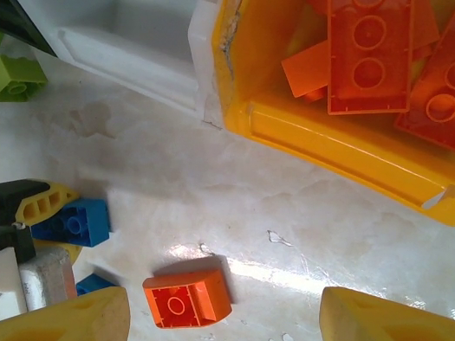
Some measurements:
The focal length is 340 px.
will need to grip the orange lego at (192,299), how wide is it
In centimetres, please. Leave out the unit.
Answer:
3.5
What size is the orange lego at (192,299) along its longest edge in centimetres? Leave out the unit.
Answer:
5.7
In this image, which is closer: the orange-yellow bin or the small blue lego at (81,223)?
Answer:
orange-yellow bin
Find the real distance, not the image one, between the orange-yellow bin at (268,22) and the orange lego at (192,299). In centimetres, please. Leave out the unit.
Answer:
17.3
